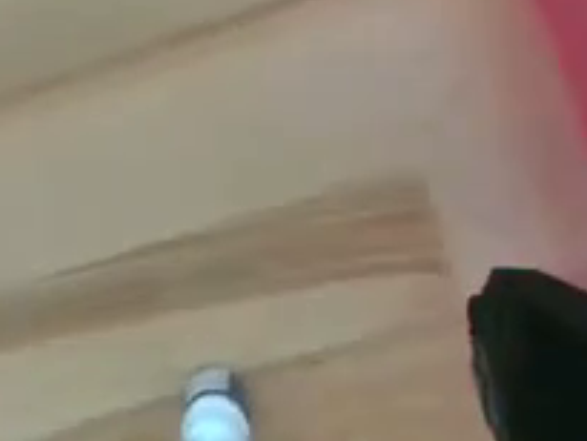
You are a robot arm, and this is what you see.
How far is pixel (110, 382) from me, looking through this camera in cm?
about 27 cm

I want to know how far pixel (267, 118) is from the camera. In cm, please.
about 26 cm

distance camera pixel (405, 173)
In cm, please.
about 26 cm

